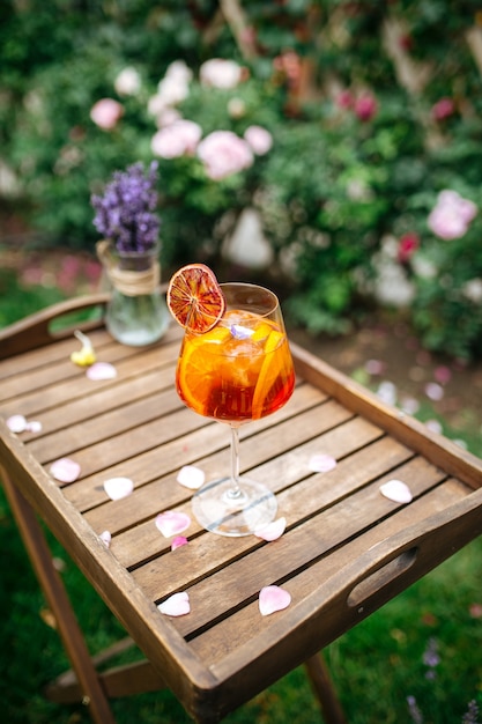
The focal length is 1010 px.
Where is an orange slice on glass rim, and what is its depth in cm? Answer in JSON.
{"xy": [195, 297], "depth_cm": 84.2}
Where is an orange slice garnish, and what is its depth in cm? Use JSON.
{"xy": [201, 368], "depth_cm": 84.0}
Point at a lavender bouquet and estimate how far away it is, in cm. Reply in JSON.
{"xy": [130, 209], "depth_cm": 108.3}
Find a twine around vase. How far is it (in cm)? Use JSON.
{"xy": [128, 275], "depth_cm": 109.9}
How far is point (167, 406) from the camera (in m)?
1.047
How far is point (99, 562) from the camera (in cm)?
83.9
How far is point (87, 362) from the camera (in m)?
1.105
